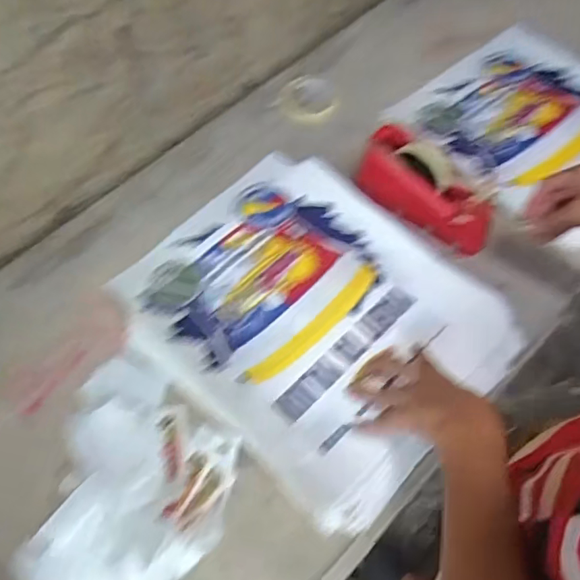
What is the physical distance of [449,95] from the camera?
87.0 cm

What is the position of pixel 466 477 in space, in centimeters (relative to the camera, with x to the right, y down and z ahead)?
(13.3, 14.2, 39.6)

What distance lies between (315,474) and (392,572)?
2.664 ft

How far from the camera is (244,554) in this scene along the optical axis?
0.582 metres

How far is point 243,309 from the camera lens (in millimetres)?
683

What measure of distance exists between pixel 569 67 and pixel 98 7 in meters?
0.740

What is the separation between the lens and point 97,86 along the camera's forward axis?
739mm

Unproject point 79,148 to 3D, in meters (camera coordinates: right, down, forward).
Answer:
(-0.315, -0.212, 0.784)

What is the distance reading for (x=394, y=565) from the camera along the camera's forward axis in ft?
4.055

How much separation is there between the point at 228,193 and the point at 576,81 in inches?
23.59

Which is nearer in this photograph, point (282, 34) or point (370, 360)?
point (370, 360)

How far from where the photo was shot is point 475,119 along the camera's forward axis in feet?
2.768

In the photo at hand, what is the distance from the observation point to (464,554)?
363mm

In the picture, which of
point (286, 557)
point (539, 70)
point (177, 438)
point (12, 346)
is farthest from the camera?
point (539, 70)

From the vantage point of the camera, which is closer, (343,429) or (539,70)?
(343,429)

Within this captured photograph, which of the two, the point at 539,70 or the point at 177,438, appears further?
the point at 539,70

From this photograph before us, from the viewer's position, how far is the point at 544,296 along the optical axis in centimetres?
70.1

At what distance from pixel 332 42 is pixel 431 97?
0.648 feet

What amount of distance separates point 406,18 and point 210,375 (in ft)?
2.360

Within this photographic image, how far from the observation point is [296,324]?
26.40 inches

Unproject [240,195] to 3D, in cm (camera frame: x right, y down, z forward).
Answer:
(-7.3, -13.8, 77.0)

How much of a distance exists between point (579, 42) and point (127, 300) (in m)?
0.902

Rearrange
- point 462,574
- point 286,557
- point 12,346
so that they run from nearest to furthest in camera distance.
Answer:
point 462,574
point 286,557
point 12,346
